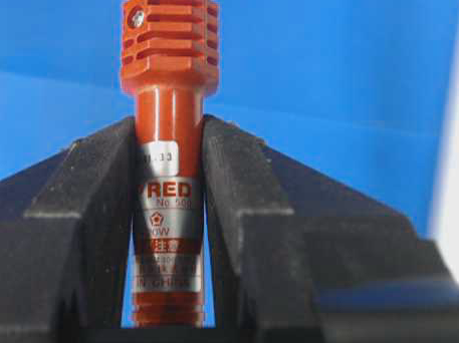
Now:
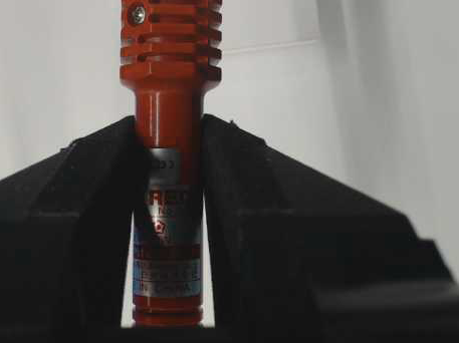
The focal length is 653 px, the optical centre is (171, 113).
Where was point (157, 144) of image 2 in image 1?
moved
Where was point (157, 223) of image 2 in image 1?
moved
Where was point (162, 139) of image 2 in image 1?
moved
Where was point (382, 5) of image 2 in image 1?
out of view
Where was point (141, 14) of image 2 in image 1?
moved
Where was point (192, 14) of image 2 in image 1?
moved
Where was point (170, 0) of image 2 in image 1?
moved
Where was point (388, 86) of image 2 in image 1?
out of view
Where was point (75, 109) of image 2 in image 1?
out of view
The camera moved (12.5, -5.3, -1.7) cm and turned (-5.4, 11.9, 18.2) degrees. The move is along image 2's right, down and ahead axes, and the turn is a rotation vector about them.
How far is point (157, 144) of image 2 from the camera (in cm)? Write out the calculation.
Same point in image 1: it moved, so can't triangulate
Depth ≈ 14.9 cm
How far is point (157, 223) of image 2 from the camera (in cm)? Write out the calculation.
Same point in image 1: it moved, so can't triangulate
Depth ≈ 14.7 cm
